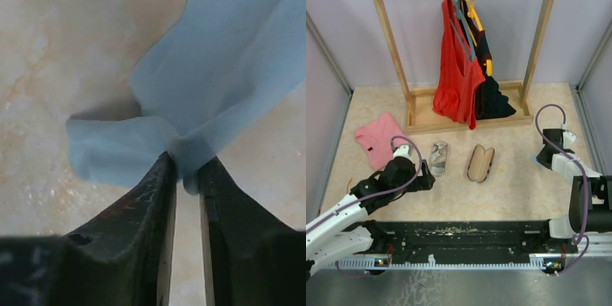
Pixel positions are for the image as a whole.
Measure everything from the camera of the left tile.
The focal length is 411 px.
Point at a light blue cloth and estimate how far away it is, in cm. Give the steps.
Position in the image: (232, 60)
Endpoints: (155, 44), (241, 128)
Apparent size = √((241 − 155)² + (128 − 44)²) = 120 px
True size ≈ 4.8 cm
Depth = focal length × true size / apparent size = 411 × 4.8 / 120 = 16.4 cm
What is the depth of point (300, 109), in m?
0.16
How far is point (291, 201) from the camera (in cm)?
17.2
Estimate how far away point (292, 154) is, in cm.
16.7
